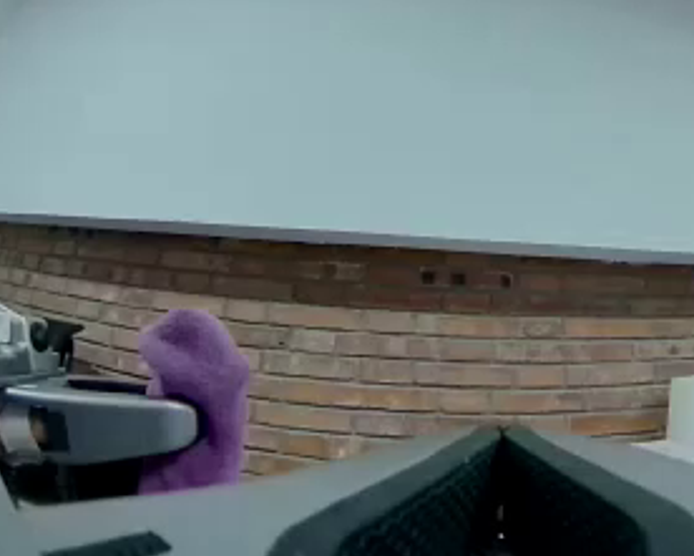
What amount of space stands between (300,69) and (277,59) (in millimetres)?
93

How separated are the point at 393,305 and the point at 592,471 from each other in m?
0.873

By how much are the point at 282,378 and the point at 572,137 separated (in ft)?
3.059

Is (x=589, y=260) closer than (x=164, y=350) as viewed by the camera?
No

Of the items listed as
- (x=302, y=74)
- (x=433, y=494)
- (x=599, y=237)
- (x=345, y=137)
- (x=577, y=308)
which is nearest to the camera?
(x=433, y=494)

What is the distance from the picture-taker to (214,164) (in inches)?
39.23

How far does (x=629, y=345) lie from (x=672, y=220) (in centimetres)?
33.9

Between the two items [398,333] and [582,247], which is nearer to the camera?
[582,247]

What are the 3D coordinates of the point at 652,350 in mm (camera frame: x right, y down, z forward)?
(732, 206, 728)

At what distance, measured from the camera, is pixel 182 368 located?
0.205 metres

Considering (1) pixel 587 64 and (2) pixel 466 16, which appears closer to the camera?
(1) pixel 587 64

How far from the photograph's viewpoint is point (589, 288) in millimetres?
813

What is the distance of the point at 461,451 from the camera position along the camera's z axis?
0.306 feet

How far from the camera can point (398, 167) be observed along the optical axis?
867mm

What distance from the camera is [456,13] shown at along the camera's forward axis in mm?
969

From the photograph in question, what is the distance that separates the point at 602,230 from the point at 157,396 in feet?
2.771

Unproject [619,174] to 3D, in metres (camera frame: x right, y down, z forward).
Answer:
(0.638, -0.250, 0.724)

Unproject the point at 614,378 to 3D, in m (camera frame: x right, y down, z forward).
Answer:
(0.616, 0.263, 0.743)

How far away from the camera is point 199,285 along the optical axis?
108.7 cm

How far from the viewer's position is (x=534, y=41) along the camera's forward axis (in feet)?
2.893

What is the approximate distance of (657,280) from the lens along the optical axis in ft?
2.501

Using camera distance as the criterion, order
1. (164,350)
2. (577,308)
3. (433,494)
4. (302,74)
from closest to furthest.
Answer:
(433,494) → (164,350) → (577,308) → (302,74)

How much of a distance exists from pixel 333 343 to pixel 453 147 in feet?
1.815
